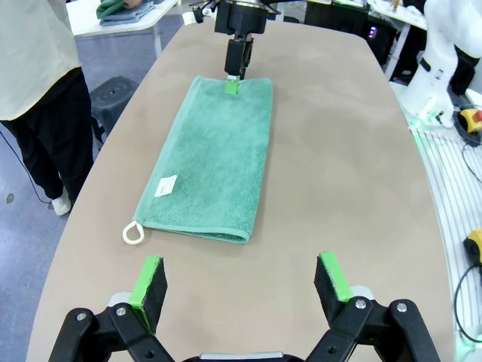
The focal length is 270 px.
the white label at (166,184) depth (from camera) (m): 0.395
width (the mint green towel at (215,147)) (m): 0.165
